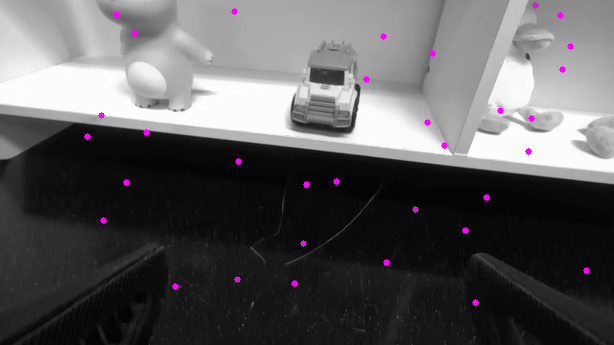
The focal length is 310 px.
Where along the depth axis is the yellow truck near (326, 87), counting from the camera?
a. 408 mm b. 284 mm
b

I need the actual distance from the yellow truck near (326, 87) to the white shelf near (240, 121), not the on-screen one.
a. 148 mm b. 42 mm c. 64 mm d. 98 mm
d

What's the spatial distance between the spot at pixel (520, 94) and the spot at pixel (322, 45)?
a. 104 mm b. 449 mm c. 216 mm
c

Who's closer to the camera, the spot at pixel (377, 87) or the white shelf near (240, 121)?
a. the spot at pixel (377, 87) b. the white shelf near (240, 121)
b

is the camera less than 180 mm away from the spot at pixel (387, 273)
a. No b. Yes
a

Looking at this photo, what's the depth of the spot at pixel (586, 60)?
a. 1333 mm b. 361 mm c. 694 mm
b

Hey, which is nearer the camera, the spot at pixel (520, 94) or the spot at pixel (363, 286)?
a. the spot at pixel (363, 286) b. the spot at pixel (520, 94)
a

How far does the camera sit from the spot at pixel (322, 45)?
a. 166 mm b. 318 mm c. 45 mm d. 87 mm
b

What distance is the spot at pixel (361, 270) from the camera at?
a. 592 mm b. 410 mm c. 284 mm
c

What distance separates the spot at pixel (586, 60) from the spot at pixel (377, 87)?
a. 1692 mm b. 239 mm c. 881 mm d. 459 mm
b

